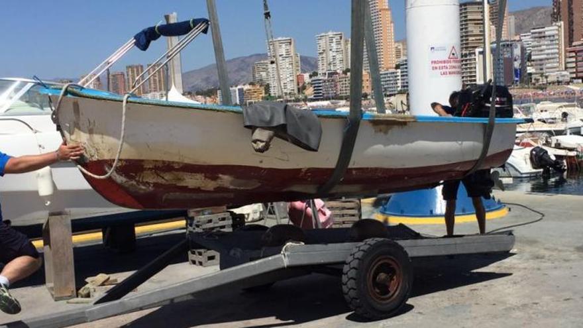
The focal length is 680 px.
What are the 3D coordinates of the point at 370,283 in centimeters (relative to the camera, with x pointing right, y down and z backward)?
(55, 84, -477)

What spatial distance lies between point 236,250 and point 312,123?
115 centimetres

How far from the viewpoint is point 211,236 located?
5.73 meters

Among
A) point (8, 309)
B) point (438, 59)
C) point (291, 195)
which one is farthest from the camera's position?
point (438, 59)

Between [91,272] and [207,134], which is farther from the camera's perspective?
[91,272]

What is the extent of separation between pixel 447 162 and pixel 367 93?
8.13 feet

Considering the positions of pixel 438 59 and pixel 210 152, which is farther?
pixel 438 59

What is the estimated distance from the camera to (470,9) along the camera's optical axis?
1542 cm

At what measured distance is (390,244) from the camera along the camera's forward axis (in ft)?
16.1

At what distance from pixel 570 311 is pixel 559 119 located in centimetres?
3789

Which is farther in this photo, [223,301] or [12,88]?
[12,88]

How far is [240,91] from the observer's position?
7258mm

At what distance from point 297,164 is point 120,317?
1927mm

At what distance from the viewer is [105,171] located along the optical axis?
4566 millimetres

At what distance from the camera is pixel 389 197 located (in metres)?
10.4

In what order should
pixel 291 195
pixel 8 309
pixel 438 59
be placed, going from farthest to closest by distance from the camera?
1. pixel 438 59
2. pixel 291 195
3. pixel 8 309

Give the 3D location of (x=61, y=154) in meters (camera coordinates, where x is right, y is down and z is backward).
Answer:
(-1.48, -0.06, -4.36)

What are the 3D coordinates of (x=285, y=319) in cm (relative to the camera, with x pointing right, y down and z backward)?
(-4, 117, -512)

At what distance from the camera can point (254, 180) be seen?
16.6 feet

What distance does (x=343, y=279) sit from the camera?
4.76m

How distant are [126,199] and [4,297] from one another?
1.08 meters

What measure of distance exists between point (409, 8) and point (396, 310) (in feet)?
16.9

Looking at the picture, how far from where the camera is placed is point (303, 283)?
6.20 metres
